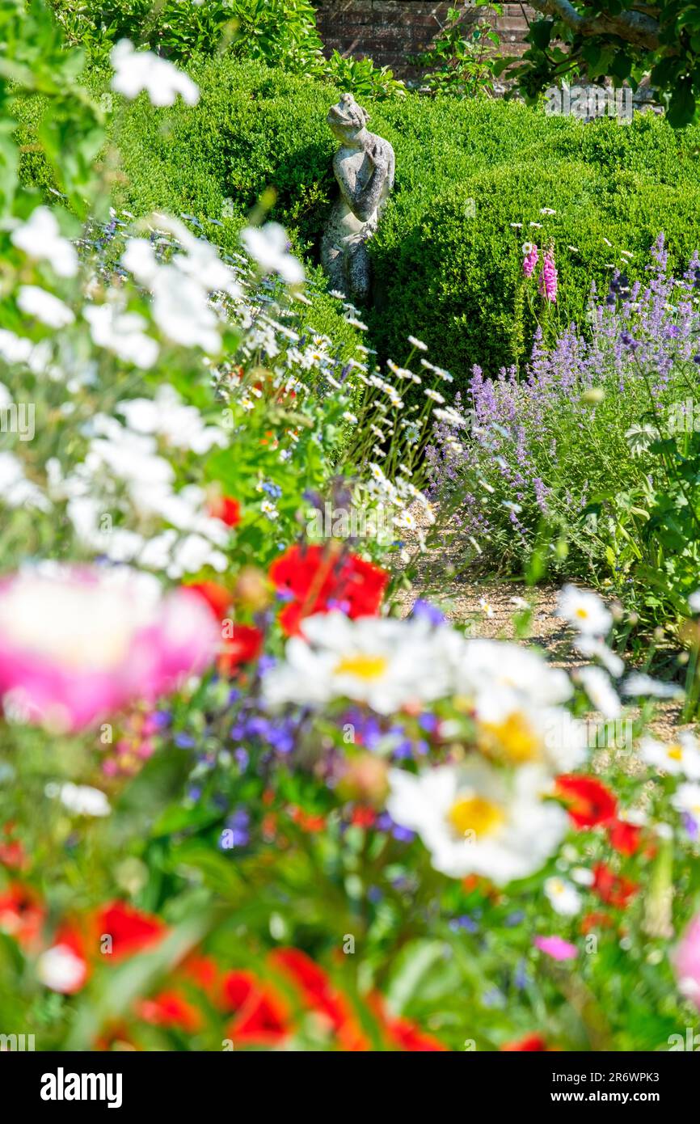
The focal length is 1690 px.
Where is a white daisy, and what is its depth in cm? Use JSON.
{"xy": [362, 662], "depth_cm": 87.4}
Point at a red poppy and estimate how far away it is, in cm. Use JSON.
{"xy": [326, 584], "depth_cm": 104.7}
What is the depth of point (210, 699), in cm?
96.0
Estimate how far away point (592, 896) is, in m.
0.99
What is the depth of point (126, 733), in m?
0.95
